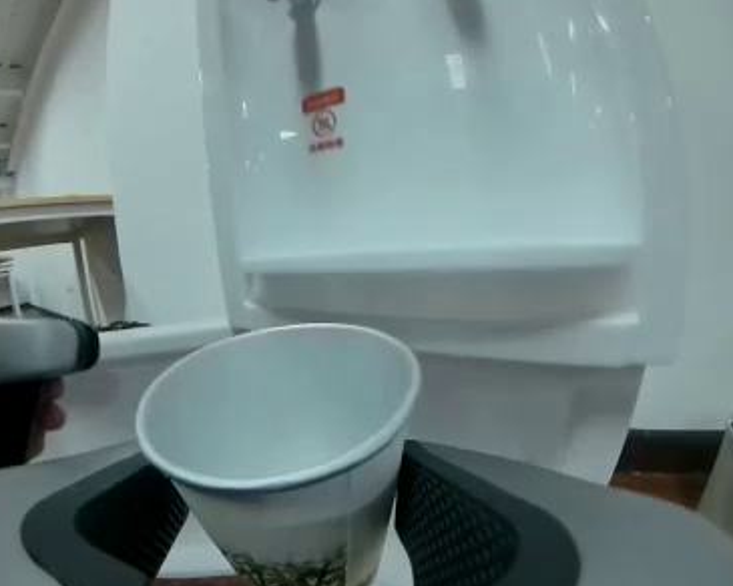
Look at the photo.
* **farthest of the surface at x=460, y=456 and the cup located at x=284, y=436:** cup located at x=284, y=436
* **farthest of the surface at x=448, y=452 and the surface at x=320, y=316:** surface at x=320, y=316
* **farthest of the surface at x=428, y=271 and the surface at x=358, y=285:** surface at x=358, y=285
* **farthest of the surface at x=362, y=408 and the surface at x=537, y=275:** surface at x=537, y=275
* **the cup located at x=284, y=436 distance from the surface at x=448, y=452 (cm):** 5
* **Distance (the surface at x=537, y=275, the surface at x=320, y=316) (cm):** 13
